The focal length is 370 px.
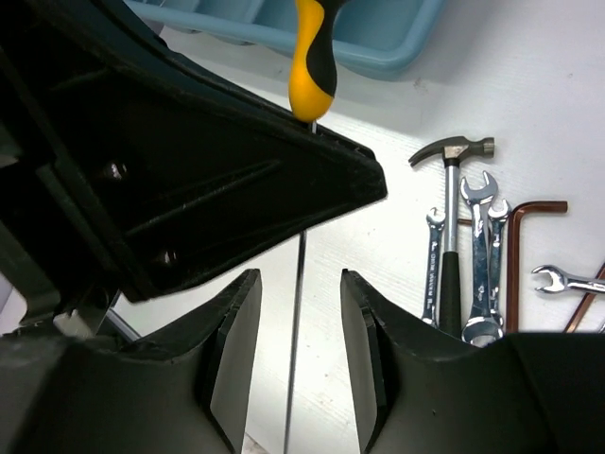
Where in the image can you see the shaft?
(298, 285)

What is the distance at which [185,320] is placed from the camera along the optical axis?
0.304 feet

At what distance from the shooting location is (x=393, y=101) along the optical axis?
16.66 inches

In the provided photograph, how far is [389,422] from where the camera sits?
0.230 ft

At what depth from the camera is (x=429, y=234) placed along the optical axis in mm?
374

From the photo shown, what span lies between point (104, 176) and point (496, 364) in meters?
0.10

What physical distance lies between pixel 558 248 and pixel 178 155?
0.34m

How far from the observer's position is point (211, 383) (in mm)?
75

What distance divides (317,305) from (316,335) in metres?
0.03

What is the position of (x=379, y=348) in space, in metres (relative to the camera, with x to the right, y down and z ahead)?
(0.017, 0.026, 0.078)

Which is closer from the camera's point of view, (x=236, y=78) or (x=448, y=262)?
(x=448, y=262)

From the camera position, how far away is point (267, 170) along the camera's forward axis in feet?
0.38

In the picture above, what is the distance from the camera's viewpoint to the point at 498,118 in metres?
0.37

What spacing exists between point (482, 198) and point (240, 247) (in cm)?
30.4

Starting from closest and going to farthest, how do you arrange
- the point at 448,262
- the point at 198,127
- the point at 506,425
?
the point at 506,425, the point at 198,127, the point at 448,262

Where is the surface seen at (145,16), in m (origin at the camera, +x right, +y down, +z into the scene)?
(-0.222, -0.301, 0.530)

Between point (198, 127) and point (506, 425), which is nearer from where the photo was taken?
point (506, 425)

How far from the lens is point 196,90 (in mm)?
100
